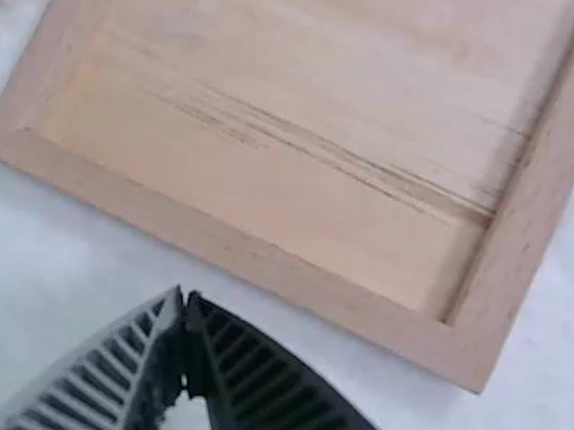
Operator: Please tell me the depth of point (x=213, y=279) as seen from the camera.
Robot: 0.136 m
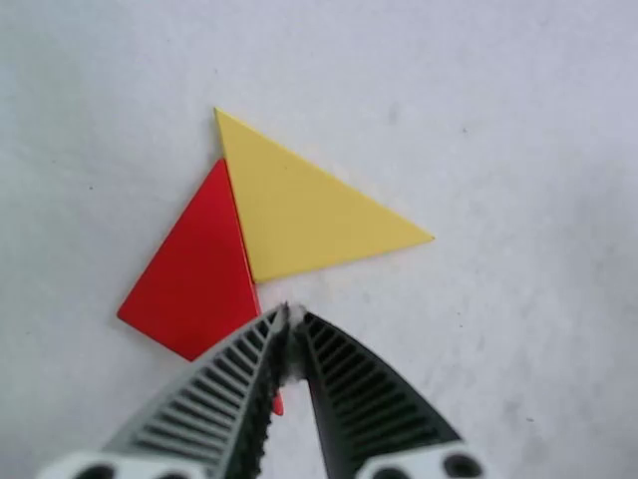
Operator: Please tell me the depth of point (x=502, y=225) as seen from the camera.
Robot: 0.159 m
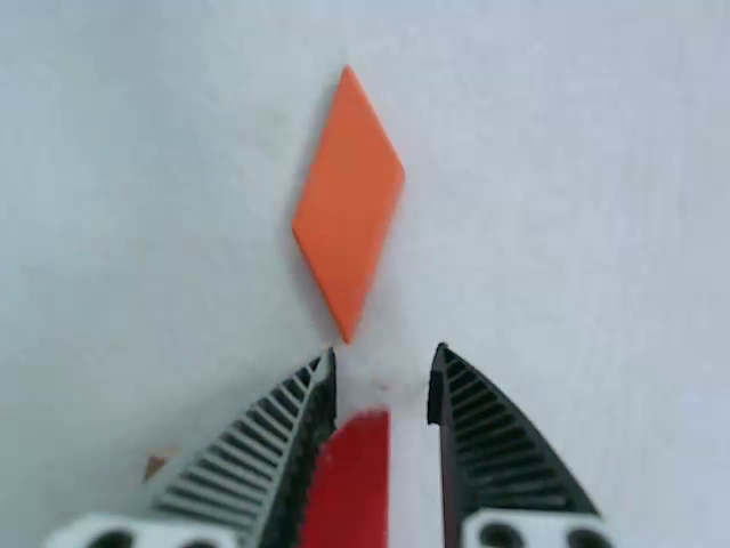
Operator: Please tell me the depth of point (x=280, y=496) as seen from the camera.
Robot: 0.090 m
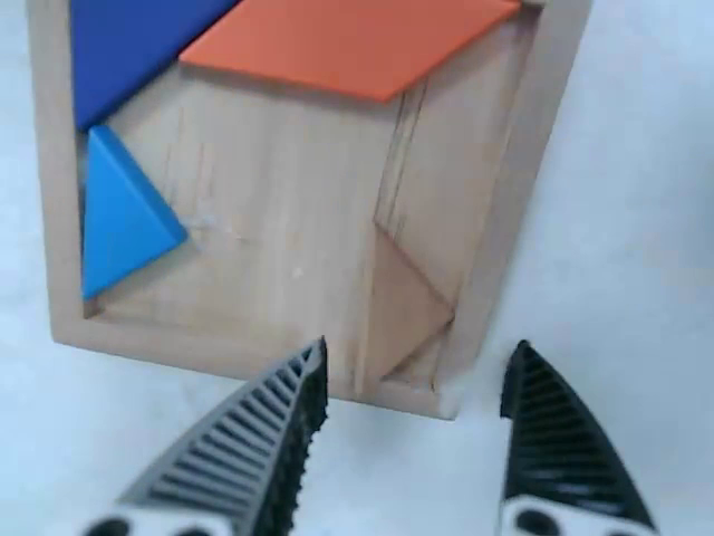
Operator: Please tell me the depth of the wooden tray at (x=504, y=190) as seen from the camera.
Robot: 0.126 m
